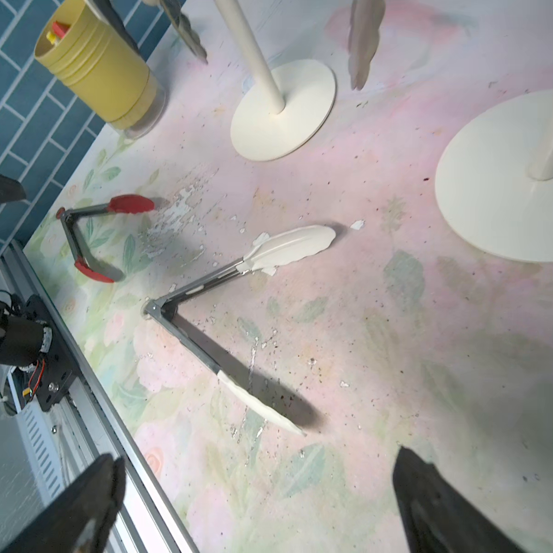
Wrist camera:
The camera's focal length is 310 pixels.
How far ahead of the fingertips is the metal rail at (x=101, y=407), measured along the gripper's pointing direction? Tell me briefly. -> The metal rail at (x=101, y=407) is 21.6 cm ahead.
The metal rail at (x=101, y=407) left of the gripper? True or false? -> true
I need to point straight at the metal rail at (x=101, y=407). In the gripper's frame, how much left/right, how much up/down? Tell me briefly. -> It's 18.1 cm to the left and 20.7 cm down.
